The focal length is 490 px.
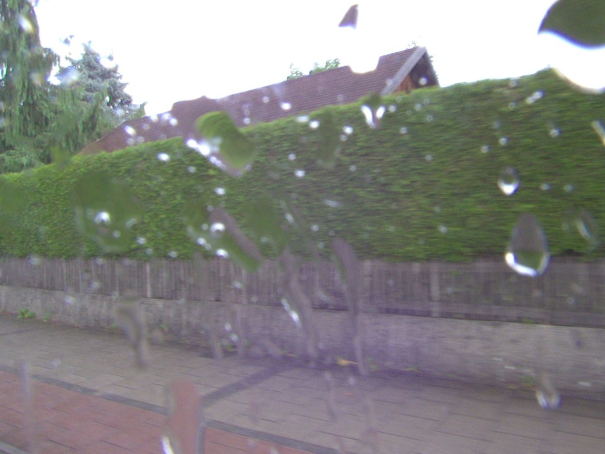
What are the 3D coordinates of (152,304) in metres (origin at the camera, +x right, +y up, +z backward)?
(-2.08, -1.05, -6.86)

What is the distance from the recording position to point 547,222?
396 cm

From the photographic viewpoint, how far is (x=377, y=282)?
195 inches

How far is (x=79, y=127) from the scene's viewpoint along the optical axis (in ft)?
40.8

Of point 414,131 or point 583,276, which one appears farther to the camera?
point 414,131

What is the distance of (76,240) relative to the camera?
26.2 feet

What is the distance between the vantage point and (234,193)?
19.6 ft

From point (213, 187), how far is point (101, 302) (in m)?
2.94

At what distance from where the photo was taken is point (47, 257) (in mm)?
8695

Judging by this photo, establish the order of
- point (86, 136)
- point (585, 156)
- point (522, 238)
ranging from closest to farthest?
point (585, 156) → point (522, 238) → point (86, 136)

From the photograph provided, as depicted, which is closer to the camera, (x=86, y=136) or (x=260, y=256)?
(x=260, y=256)

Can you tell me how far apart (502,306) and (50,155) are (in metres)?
12.8

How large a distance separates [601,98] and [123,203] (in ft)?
20.0

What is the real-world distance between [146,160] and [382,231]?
3.84 metres

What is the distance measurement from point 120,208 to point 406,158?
4.45 metres

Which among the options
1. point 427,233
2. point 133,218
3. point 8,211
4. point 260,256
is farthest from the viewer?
point 8,211

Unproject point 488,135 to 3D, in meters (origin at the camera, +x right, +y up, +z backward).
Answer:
(1.65, 0.78, -4.26)

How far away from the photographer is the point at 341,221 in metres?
5.14

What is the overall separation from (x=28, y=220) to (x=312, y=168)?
6.15 m

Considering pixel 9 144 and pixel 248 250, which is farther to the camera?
pixel 9 144

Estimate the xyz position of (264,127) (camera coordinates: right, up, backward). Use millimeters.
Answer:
(-456, 1162, -5973)

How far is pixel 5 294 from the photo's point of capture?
31.9ft

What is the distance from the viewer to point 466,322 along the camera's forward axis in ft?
14.3
